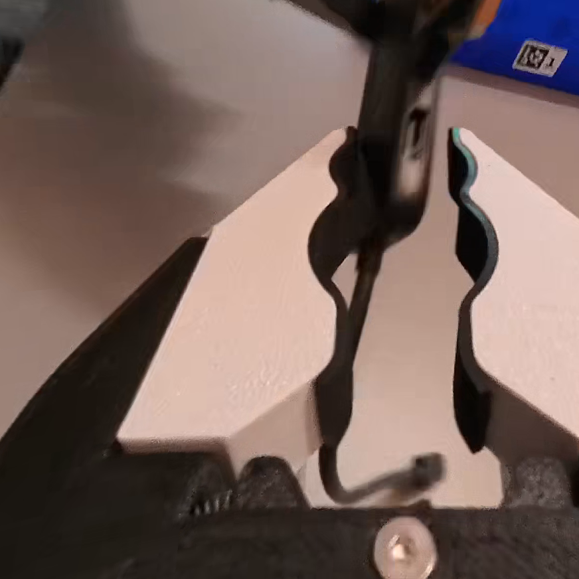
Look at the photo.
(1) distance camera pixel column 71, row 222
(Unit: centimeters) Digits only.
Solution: 30
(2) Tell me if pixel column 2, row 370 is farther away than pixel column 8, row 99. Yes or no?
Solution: No
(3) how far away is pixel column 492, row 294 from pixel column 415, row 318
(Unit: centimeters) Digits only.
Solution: 22
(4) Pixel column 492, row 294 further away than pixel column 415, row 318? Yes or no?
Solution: No
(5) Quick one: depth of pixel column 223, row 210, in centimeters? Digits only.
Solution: 32
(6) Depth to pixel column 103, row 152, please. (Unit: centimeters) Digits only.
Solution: 33
